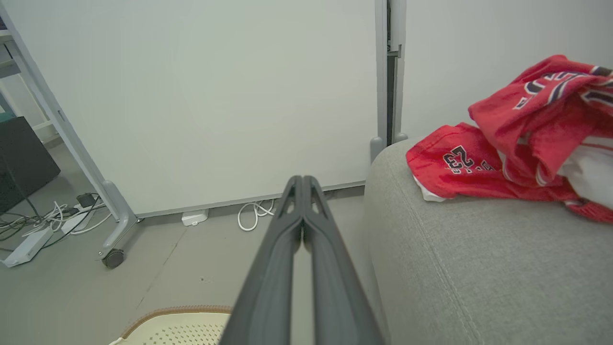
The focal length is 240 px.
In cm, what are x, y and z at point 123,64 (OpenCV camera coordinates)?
(-50.1, -29.8, 63.5)

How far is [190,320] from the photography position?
1.491 feet

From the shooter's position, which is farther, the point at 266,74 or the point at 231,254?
the point at 231,254

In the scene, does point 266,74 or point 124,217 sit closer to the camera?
point 266,74

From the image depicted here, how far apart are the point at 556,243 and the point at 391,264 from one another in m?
0.18

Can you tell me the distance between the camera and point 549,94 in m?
0.19

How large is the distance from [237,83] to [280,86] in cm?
12.3

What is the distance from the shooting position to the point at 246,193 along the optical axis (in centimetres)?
86.2

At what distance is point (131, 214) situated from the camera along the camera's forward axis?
2.946ft

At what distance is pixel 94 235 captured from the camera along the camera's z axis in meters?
0.97

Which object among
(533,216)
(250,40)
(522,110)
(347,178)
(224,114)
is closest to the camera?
(522,110)

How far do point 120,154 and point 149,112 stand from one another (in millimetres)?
203

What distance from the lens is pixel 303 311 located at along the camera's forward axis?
0.56 meters

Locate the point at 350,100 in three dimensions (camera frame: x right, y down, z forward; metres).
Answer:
(0.137, -0.209, 0.696)

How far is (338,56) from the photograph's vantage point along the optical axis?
635mm

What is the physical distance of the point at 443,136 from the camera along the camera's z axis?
0.33 metres

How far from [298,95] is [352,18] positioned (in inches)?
9.37

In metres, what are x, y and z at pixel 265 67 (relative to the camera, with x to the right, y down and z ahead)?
(-0.106, -0.287, 0.647)

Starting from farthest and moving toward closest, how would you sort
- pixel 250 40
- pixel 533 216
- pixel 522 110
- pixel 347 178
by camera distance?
pixel 347 178
pixel 250 40
pixel 533 216
pixel 522 110

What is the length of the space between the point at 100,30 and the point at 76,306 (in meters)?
0.80

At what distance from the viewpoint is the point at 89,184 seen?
147.6 centimetres

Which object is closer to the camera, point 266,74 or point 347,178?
point 266,74

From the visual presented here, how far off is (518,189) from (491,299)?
136 millimetres
